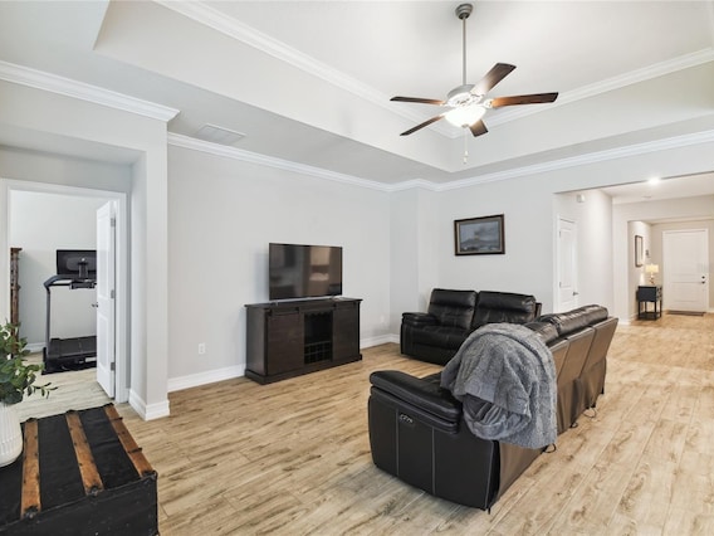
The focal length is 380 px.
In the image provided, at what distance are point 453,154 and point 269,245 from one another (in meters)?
3.03

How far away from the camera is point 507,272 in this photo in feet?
18.7

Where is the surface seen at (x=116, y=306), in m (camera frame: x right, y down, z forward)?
(-2.41, 0.38, 3.64)

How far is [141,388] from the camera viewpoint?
10.9ft

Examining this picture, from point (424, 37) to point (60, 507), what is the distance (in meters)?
3.74

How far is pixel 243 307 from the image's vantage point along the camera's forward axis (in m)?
4.49

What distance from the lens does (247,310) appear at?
4.48 meters

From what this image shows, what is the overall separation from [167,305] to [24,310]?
376 centimetres

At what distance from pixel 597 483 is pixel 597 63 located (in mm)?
3706

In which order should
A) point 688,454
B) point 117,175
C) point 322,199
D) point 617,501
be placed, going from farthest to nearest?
point 322,199 → point 117,175 → point 688,454 → point 617,501

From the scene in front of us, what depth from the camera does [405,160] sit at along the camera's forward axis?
4891 mm

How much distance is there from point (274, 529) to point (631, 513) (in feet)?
6.31

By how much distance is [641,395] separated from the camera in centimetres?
395

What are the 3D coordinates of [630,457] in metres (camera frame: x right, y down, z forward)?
(1.90, 1.32, 2.71)

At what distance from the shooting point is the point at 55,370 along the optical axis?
15.1ft

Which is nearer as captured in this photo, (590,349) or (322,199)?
(590,349)

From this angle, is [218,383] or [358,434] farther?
[218,383]

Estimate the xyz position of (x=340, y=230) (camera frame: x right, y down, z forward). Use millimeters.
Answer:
(-266, -558, 5654)

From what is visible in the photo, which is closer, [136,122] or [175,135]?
[136,122]

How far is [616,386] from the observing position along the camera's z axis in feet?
13.9

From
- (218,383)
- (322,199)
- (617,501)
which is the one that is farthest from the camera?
(322,199)

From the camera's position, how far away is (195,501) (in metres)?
2.12

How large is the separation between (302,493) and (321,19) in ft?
11.1
